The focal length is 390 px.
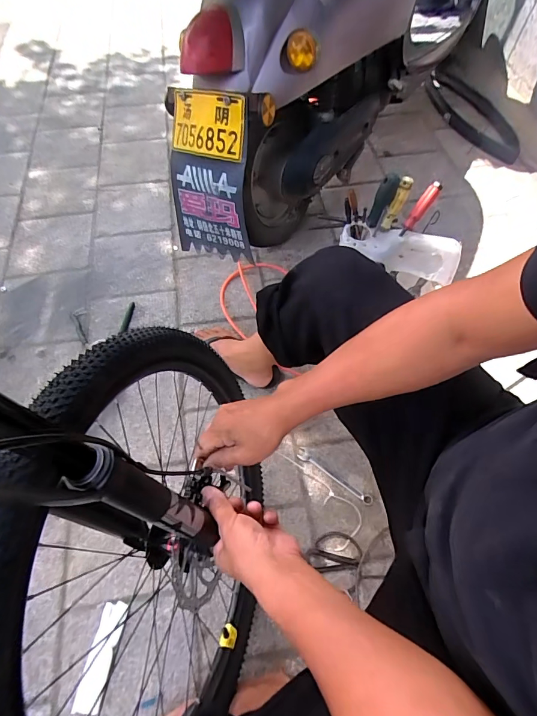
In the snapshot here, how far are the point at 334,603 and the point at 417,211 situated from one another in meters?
0.655

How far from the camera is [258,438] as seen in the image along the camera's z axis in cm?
49.0

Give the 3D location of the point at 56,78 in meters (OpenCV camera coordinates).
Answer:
(-0.841, -1.111, 1.553)

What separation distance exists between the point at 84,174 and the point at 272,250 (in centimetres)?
71.0

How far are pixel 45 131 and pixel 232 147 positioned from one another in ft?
3.313

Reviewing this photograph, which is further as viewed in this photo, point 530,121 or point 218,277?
point 530,121

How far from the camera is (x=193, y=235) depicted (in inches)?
39.43

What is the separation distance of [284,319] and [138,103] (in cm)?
133.5

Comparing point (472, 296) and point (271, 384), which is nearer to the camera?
point (472, 296)

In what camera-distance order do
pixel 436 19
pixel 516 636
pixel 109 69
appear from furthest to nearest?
1. pixel 109 69
2. pixel 436 19
3. pixel 516 636

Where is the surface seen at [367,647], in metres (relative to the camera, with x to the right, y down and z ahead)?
(0.084, 0.245, 0.331)

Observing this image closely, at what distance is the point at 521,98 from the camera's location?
149.0cm

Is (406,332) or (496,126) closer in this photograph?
(406,332)

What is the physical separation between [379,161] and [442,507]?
1.332 m

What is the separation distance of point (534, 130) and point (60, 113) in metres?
1.728

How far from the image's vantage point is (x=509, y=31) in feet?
4.980

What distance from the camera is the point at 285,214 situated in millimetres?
1110

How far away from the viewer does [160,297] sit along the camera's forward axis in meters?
1.095

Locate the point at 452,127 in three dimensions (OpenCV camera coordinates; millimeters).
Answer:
(701, -880, 1489)

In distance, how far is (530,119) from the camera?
4.671ft

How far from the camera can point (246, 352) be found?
883mm

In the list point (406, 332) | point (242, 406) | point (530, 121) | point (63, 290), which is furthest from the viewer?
point (530, 121)

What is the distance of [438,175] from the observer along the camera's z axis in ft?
4.486
